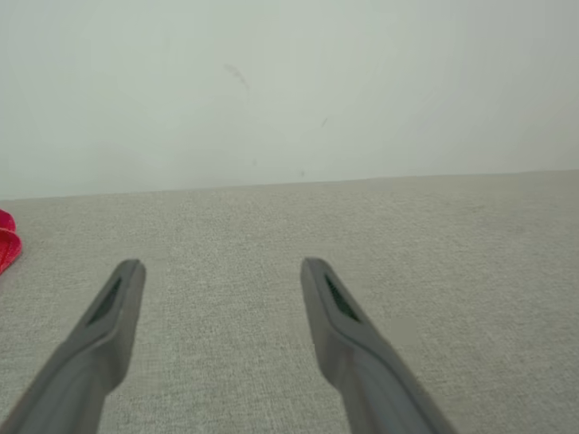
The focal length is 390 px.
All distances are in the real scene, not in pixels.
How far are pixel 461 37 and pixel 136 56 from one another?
52.6 centimetres

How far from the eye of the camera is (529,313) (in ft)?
0.913

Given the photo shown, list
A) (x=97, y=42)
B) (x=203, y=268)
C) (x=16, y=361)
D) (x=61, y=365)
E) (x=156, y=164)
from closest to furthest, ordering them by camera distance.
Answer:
(x=61, y=365) < (x=16, y=361) < (x=203, y=268) < (x=97, y=42) < (x=156, y=164)

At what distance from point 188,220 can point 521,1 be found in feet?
2.239

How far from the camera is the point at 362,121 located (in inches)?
28.44

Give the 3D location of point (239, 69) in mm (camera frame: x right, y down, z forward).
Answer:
(-79, -230, 608)

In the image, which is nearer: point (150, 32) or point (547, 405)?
point (547, 405)

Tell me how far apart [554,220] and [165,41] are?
20.34 inches

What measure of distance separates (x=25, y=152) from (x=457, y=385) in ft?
2.093

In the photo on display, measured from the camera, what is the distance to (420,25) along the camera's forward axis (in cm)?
66.5

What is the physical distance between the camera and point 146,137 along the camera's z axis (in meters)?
0.612

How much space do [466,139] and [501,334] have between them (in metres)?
0.625

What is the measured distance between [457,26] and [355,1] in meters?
0.184

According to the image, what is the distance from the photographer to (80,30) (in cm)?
50.8

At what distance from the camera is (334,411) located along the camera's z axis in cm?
19.8

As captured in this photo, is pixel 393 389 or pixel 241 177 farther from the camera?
pixel 241 177

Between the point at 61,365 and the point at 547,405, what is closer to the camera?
the point at 61,365

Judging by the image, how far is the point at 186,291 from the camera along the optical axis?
255mm

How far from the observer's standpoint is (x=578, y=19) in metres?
0.747

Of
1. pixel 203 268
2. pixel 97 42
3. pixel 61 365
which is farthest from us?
pixel 97 42

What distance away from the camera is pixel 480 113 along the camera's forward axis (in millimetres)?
787

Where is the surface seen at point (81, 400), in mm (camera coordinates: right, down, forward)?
(-36, 32, 63)

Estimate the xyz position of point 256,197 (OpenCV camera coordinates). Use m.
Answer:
(-0.034, -0.020, 0.394)
